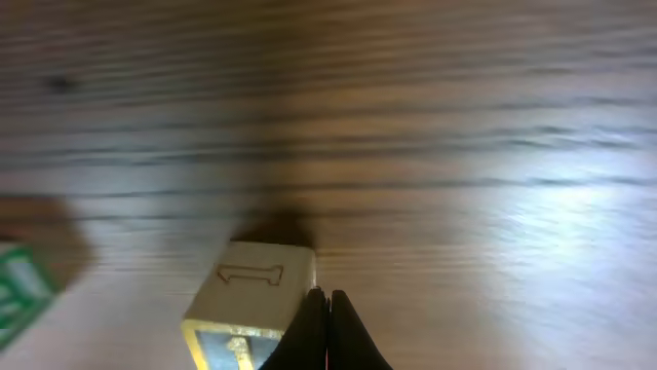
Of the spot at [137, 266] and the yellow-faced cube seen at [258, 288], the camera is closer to the yellow-faced cube seen at [258, 288].
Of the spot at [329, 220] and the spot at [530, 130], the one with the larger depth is the spot at [329, 220].
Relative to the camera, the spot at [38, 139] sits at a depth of 9.8 centimetres.
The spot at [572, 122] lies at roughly 7.7 centimetres from the camera.
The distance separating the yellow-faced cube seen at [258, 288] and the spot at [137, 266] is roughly 5.8 centimetres.
